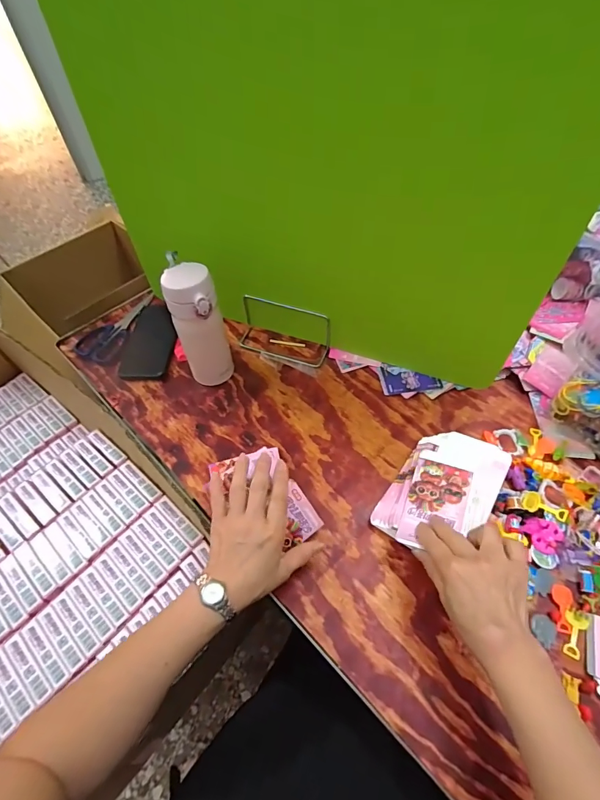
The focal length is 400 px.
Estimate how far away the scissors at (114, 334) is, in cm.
71.9
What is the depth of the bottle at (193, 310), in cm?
58.3
